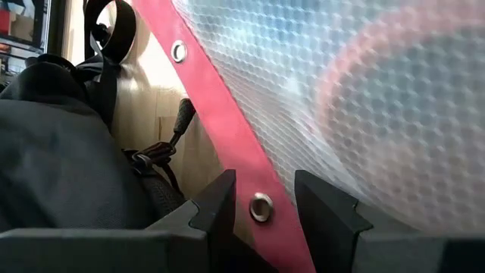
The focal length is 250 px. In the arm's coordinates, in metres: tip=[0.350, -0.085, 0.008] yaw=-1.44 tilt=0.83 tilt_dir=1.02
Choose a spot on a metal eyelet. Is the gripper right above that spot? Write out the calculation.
Metal eyelet: at (261, 206)
Where the gripper would land: (273, 181)
Error right in the image ~ -0.007 m
Error up in the image ~ -0.012 m
Image right, in the arm's axes = (cos(yaw), sin(yaw)) = (cos(-1.44), sin(-1.44)) = (0.130, -0.991)
Image up, in the arm's axes = (-sin(yaw), cos(yaw)) = (0.991, 0.130)
Move = error right * image right + error up * image up = -0.007 * (0.130, -0.991) + (-0.012) * (0.991, 0.130) = (-0.013, 0.005) m
Goal = tip + move = (0.350, -0.085) + (-0.013, 0.005) = (0.337, -0.080) m
Distance to move = sqrt((-0.013)**2 + 0.005**2) = 0.014 m
Lined up (within 0.02 m)? 0.014 < 0.02, so yes
